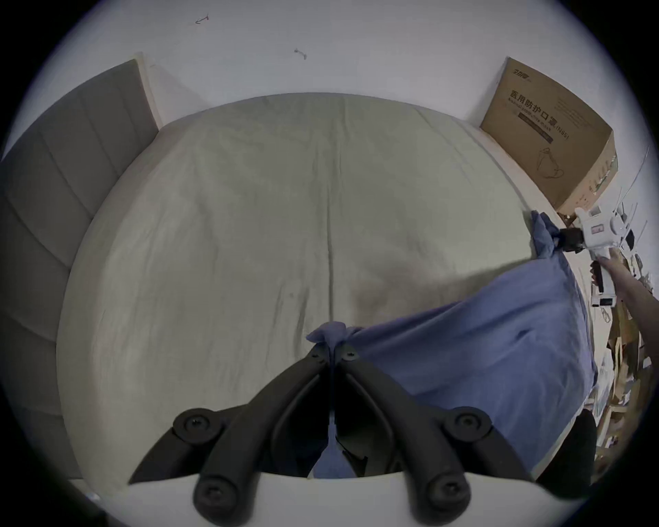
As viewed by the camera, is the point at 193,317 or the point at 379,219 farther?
the point at 379,219

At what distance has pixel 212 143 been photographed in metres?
0.322

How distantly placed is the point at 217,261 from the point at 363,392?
0.193m

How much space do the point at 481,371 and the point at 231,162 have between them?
0.469m

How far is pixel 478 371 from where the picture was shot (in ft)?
0.498

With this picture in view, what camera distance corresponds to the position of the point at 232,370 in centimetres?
14.2

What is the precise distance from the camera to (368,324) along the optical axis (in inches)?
6.75

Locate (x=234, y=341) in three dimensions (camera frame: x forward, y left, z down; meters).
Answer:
(0.155, 0.086, 0.069)

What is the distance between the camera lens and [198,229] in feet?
0.691

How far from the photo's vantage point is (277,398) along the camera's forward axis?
60 mm

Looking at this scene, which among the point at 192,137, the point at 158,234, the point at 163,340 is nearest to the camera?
the point at 163,340

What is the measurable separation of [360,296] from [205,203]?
24.2 cm

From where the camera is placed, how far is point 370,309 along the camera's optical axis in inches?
7.02

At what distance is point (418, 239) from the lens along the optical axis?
0.223 meters

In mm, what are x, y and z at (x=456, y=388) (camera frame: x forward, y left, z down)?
(147, -131, 128)

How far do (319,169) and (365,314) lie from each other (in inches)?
8.67

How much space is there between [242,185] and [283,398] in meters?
0.275

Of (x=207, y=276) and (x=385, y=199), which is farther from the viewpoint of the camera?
(x=385, y=199)

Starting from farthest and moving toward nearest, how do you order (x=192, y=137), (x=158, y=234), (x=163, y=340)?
(x=192, y=137) → (x=158, y=234) → (x=163, y=340)

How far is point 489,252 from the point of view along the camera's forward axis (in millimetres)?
227

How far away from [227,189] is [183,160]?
19.8 cm

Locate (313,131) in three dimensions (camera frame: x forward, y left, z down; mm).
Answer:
(346, 34, -278)
